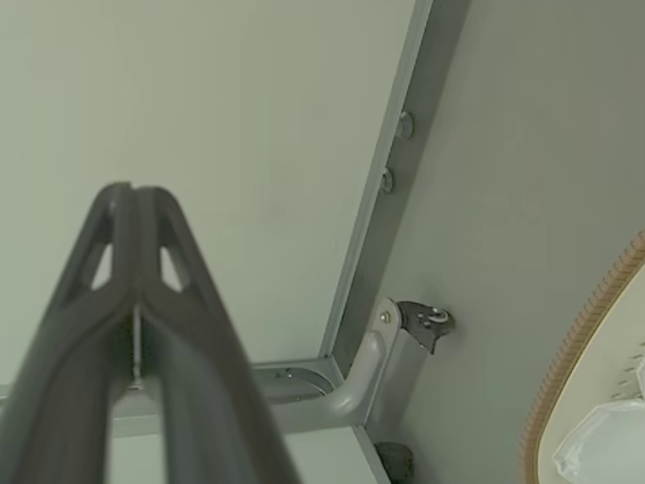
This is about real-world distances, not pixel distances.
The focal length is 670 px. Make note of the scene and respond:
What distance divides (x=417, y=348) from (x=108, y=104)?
533mm

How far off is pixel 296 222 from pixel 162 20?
0.345m

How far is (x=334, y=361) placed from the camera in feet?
3.635

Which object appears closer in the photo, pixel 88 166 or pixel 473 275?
pixel 88 166

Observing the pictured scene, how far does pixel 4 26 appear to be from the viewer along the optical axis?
61.3cm

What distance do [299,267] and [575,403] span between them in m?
0.475

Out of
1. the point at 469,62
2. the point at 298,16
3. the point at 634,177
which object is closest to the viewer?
the point at 634,177

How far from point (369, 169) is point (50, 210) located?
1.339 ft

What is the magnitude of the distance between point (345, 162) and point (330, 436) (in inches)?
14.57

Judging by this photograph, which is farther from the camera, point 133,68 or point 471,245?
point 471,245

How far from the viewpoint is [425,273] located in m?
0.956

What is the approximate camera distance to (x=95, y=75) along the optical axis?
68.6 centimetres

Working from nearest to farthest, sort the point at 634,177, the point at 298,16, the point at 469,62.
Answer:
the point at 634,177, the point at 298,16, the point at 469,62

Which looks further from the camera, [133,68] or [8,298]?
[8,298]

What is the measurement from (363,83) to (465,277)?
261 millimetres

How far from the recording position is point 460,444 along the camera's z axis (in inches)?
36.53

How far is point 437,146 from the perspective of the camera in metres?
0.902

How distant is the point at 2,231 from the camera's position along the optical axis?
76.6cm

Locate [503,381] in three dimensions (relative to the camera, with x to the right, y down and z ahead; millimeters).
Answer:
(186, 148, 837)

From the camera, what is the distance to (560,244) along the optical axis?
73.7 centimetres

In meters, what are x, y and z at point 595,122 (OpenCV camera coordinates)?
(0.236, -0.110, 0.679)

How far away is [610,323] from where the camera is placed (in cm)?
50.5

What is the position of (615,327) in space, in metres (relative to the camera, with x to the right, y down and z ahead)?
(0.180, 0.052, 0.507)
